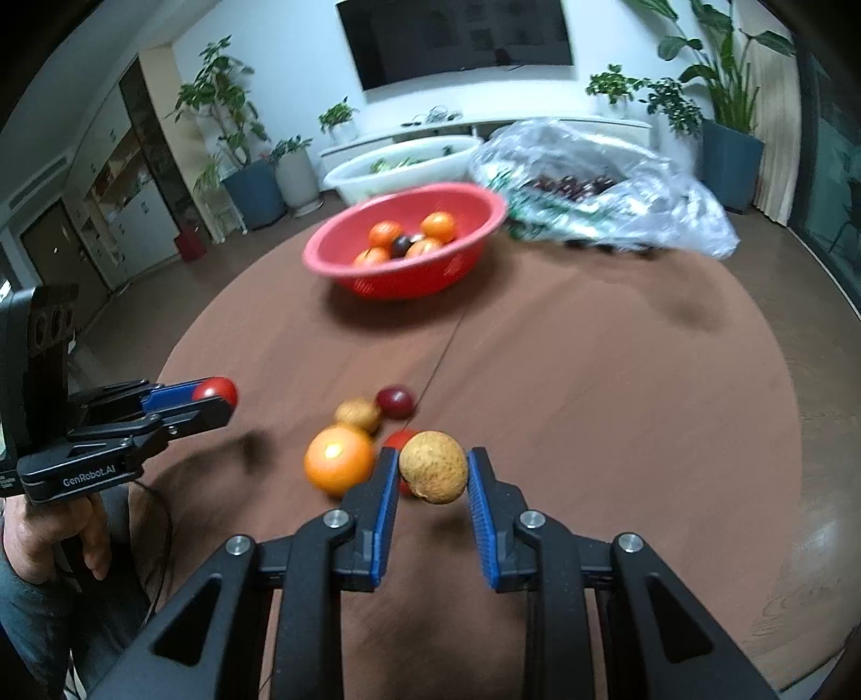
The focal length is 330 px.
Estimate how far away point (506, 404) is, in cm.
19.8
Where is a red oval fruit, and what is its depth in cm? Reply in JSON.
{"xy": [396, 402], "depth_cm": 19.8}
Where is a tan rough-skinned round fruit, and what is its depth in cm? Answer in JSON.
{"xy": [431, 462], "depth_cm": 11.1}
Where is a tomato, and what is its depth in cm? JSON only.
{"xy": [222, 387], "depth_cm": 17.2}
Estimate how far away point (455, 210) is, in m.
0.331
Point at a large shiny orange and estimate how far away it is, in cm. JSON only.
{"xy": [339, 457], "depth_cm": 16.0}
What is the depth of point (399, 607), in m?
0.132
